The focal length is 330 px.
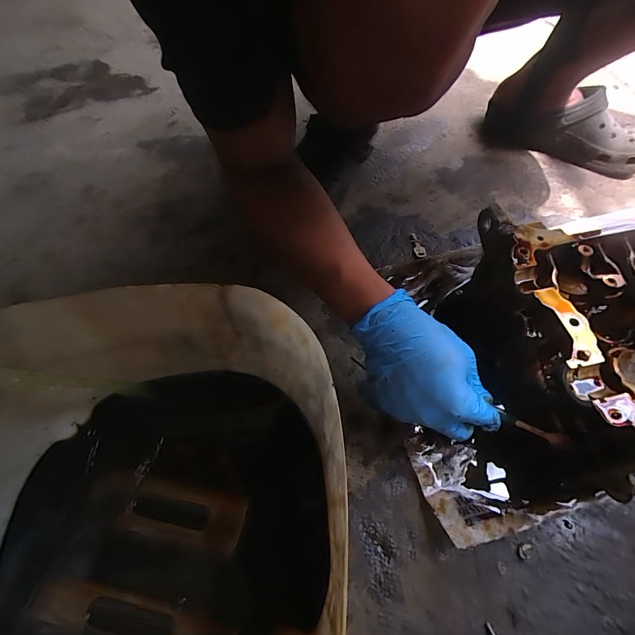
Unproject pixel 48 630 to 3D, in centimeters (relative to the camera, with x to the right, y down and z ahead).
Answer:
(-20.3, 23.6, 24.9)

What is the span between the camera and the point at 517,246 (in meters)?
0.317

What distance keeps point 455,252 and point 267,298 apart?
0.335 meters

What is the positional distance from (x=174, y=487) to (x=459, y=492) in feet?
0.879

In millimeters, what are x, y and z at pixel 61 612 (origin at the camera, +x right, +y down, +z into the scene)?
(-196, 226, 253)

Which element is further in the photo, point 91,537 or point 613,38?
point 613,38

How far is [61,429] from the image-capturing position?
0.319m

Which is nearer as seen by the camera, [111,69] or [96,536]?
[96,536]

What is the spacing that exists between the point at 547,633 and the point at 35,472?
0.464 m

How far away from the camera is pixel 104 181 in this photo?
531mm

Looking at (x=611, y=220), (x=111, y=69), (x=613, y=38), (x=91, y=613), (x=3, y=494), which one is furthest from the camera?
(x=111, y=69)

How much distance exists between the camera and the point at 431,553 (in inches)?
11.49

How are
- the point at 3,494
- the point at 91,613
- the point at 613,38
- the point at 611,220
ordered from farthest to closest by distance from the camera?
the point at 611,220
the point at 613,38
the point at 3,494
the point at 91,613

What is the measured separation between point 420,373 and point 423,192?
37.0 cm

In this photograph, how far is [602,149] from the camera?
0.516 meters

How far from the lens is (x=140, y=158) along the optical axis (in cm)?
55.9

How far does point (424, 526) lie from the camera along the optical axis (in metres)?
0.303

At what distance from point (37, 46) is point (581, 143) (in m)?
1.106

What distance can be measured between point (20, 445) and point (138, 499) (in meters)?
0.114

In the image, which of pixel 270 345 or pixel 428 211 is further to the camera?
pixel 428 211

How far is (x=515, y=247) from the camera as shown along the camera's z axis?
31.8 cm

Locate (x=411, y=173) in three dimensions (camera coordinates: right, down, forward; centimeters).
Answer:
(15.7, -23.9, 54.7)

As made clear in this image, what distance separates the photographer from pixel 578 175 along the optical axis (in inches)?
21.00
